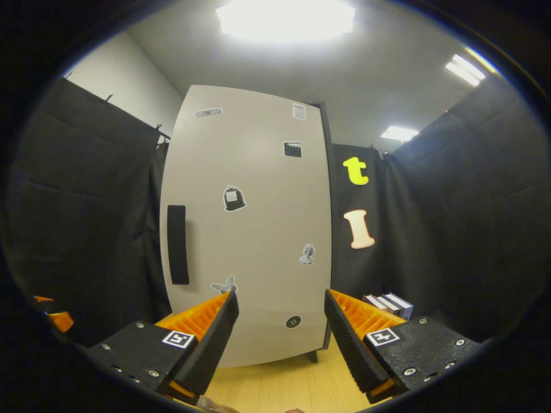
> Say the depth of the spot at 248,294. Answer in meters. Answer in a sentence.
I'd estimate 0.329 metres.
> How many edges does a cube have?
A cube has twelve edges.
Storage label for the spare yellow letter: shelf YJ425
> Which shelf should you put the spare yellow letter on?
Shelf YJ425
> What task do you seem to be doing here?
You seem to be approaching a door, perhaps to open it by its handle.
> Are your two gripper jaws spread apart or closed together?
Spread apart
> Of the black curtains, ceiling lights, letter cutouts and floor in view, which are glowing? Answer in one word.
Lights
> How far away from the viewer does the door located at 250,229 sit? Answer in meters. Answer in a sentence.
Its depth is about 0.351 metres.
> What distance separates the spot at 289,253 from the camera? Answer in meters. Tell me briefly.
0.363 metres, roughly.
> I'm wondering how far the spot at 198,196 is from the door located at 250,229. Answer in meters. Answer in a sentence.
It's about 0.123 metres.
